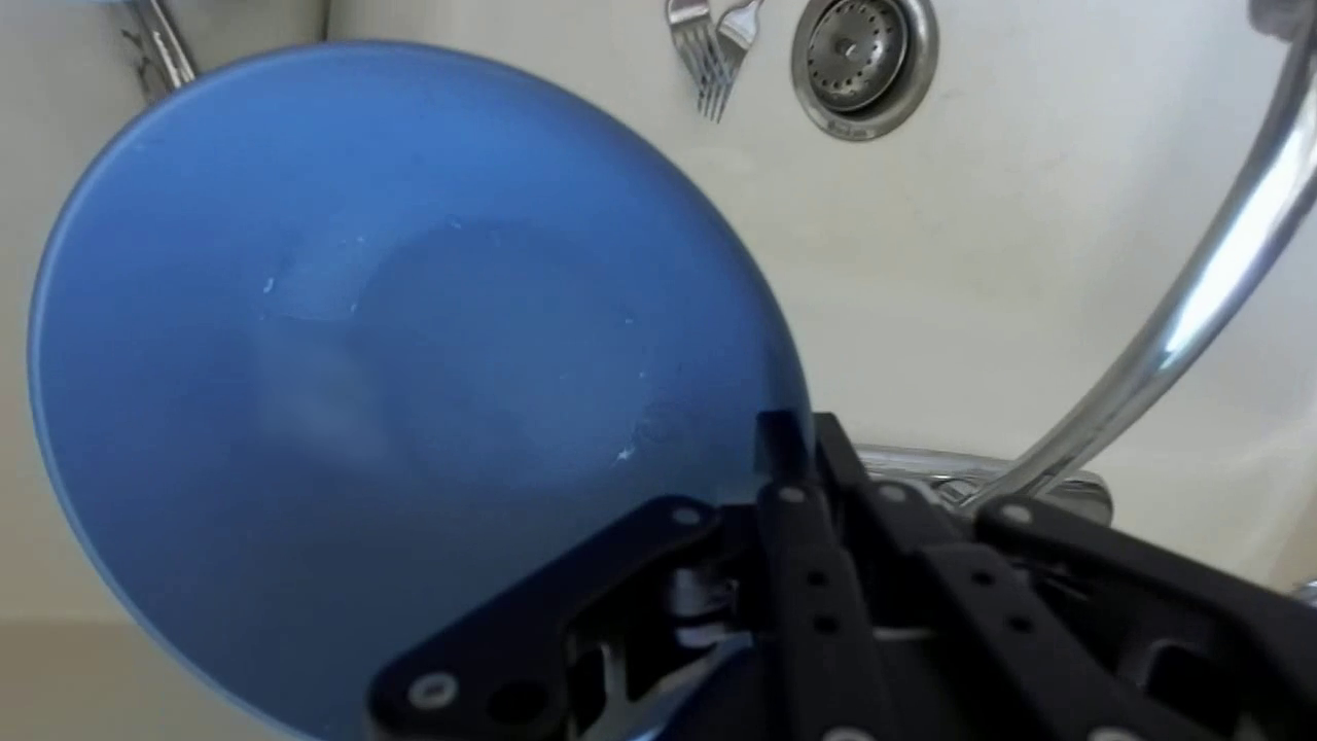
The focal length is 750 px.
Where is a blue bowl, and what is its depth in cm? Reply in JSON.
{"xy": [408, 341], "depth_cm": 20.8}
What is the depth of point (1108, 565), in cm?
10.6
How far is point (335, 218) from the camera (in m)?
0.19
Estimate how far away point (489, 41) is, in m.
0.44
